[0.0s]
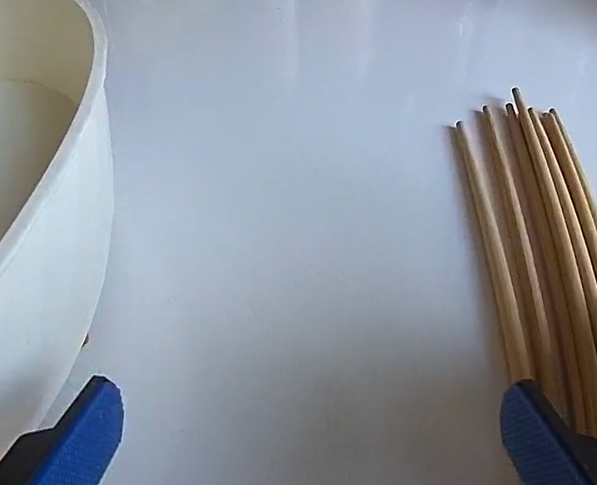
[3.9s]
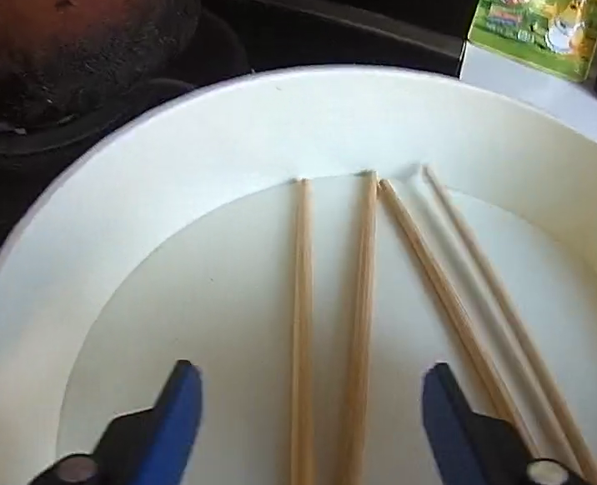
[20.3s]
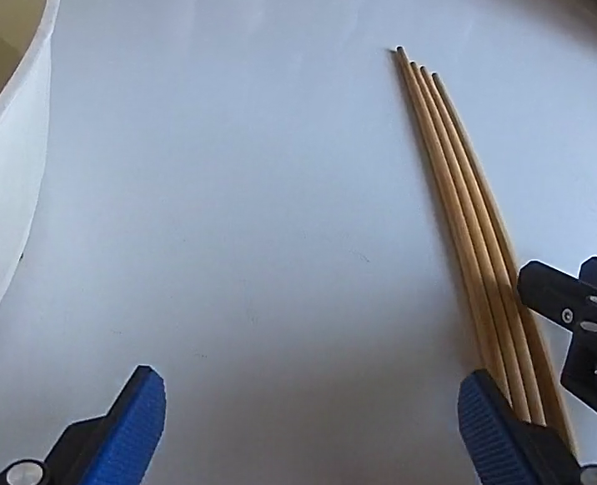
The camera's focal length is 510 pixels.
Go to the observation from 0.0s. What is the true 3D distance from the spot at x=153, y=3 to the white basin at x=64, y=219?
0.302 meters.
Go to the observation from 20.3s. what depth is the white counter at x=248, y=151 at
0.227 meters.
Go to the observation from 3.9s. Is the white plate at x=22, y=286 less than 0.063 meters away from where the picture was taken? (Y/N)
N.
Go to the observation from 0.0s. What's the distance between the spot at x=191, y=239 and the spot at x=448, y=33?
0.237 meters.
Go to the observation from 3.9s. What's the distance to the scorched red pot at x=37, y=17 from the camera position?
0.161 meters.
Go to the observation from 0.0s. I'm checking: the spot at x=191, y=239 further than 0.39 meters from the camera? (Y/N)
N.
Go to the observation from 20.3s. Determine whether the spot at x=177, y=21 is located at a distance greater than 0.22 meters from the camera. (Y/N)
Y.
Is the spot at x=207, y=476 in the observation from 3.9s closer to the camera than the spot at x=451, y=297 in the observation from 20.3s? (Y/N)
Y.
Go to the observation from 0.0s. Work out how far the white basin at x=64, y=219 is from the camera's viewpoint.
0.122 meters.
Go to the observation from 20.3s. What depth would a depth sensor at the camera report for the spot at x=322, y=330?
0.179 meters.
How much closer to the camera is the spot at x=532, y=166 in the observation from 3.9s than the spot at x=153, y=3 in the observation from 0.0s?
0.127 meters.
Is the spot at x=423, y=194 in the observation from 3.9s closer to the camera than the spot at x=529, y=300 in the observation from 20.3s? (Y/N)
N.
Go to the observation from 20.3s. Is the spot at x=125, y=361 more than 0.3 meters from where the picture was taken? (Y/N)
N.
